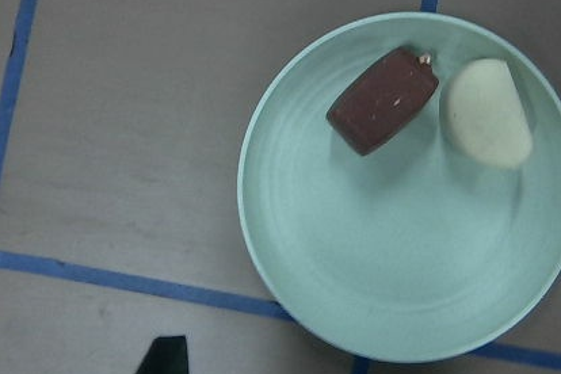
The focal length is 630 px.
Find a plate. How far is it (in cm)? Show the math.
Location: (419, 271)
Endpoints: (409, 12), (409, 362)
Apparent size = 362 - 12 = 350 px
Real size: about 20.2 cm
Depth = focal length * real size / apparent size = 630 * 20.2 / 350 = 36.4 cm
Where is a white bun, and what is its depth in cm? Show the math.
Location: (491, 113)
Endpoints: (468, 63), (499, 168)
Apparent size = sqrt((499 - 468)^2 + (168 - 63)^2) = 109 px
Real size: about 6.2 cm
Depth = focal length * real size / apparent size = 630 * 6.2 / 109 = 35.8 cm
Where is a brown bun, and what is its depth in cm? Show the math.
Location: (384, 99)
Endpoints: (344, 139), (428, 55)
Apparent size = sqrt((428 - 344)^2 + (139 - 55)^2) = 119 px
Real size: about 6.8 cm
Depth = focal length * real size / apparent size = 630 * 6.8 / 119 = 36.0 cm
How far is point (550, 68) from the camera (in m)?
0.392
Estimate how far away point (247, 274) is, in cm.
38.5
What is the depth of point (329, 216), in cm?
38.4
